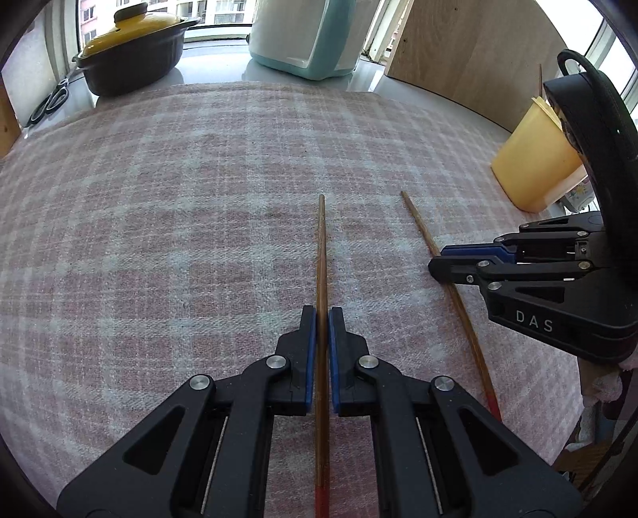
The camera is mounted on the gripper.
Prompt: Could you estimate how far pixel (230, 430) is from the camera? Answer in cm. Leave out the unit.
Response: 4.7

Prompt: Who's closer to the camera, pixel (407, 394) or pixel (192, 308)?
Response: pixel (407, 394)

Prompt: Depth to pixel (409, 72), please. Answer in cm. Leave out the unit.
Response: 35.1

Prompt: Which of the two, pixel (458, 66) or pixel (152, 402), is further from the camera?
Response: pixel (458, 66)

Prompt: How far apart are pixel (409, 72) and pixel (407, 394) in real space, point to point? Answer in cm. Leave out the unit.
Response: 50.0

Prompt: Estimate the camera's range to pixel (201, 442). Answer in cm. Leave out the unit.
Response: 4.6

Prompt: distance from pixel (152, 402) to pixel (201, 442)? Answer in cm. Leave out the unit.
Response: 7.0

